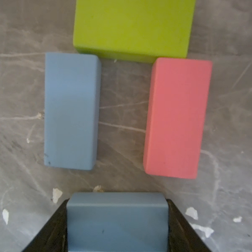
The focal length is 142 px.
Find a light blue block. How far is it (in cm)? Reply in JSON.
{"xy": [116, 222], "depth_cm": 7.8}
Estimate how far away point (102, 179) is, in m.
0.094
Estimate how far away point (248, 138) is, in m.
0.087
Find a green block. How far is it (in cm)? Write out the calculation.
Pixel: (133, 28)
Opposite edges: (73, 31), (190, 31)
Size in the image = 190 - 73 = 117 px
True size ~ 5.9 cm
Depth = focal length * true size / size in the image = 142 * 5.9 / 117 = 7.2 cm
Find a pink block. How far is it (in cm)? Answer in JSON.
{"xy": [178, 118], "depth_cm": 7.5}
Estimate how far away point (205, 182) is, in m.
0.092
